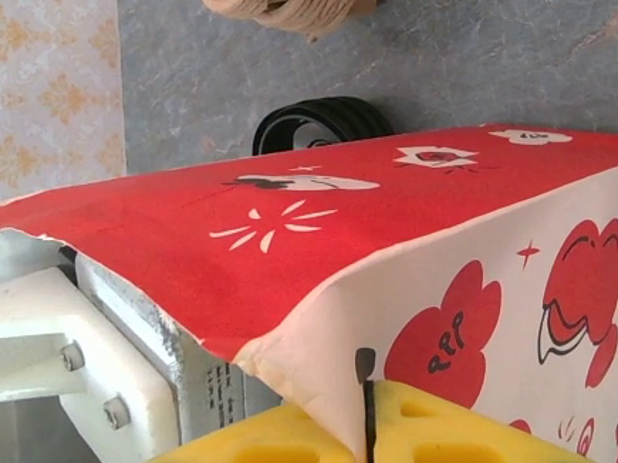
Query: how far away is the spot at pixel (461, 63) from the camera in this shot
Roughly is fine.
Result: 0.33 m
Query: Measure the straight-line distance from the spot at pixel (595, 267) to the spot at pixel (104, 124). Roughly is fine.
Result: 0.68 m
Query: Could you tell me how far apart the spot at pixel (505, 47) and the spot at pixel (425, 415) really are? Roughly is fine.
Result: 0.28 m
Query: I want the one farther from the camera, the spot at pixel (425, 415) or the spot at pixel (147, 137).
Result: the spot at pixel (147, 137)
